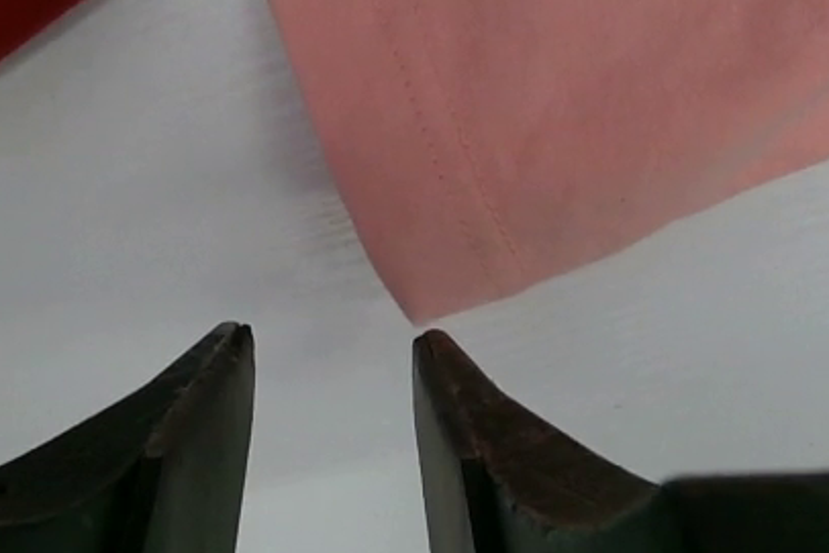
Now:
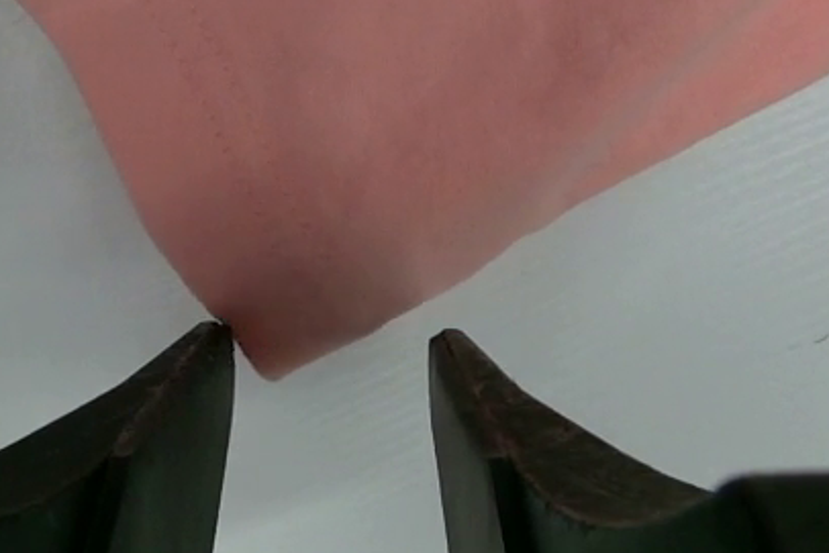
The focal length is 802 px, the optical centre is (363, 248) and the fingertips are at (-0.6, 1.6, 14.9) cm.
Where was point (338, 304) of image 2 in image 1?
[496, 259]
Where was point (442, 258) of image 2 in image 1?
[602, 227]
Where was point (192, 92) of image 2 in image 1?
[387, 42]
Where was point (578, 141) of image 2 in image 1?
[755, 123]
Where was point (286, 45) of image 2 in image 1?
[477, 1]
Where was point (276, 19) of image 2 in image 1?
out of view
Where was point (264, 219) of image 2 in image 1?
[440, 169]
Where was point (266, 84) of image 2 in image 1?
[454, 36]
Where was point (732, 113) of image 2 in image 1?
out of view
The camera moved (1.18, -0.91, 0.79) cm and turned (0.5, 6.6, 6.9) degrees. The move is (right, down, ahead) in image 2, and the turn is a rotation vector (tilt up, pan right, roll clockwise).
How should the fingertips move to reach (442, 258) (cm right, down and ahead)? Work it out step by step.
Match in image 1: (602, 227)
Lens distortion: small
Corrected for the turn = (602, 227) rotated by (-0.5, -6.6, -6.9) degrees = (501, 212)
Parallax in x = 501 - 442 = 59 px
Pixels from centre = 501 - 363 = 138 px
Depth = (focal length * move right - pixels from centre * move ahead) / parallax = (802 * 1.18 - 138 * 0.79) / 59 = (946.36 - 109.02) / 59 = 837.34 / 59 = 14.2 cm
Right of the camera = (x - centre x) * depth / focal length = (442 - 363) * 14.2 / 802 = 1.4 cm
Down from the camera = (y - centre y) * depth / focal length = (258 - 248) * 14.2 / 802 = 0.2 cm
From the fingertips = (right, down, depth) - fingertips = (1.4, 0.2, 14.2) - (-0.6, 1.6, 14.9) = (2.0, -1.4, -0.7) cm
Between the fingers? maybe
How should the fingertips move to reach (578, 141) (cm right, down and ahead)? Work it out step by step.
Match in image 1: (755, 123)
Lens distortion: small
Corrected for the turn = (755, 123) rotated by (-0.5, -6.6, -6.9) degrees = (630, 97)
Parallax in x = 630 - 578 = 52 px
Pixels from centre = 630 - 363 = 267 px
Depth = (focal length * move right - pixels from centre * move ahead) / parallax = (802 * 1.18 - 267 * 0.79) / 52 = (946.36 - 210.93) / 52 = 735.43 / 52 = 14.1 cm
Right of the camera = (x - centre x) * depth / focal length = (578 - 363) * 14.1 / 802 = 3.8 cm
Down from the camera = (y - centre y) * depth / focal length = (141 - 248) * 14.1 / 802 = -1.9 cm
From the fingertips = (right, down, depth) - fingertips = (3.8, -1.9, 14.1) - (-0.6, 1.6, 14.9) = (4.4, -3.5, -0.8) cm
Between the fingers? no
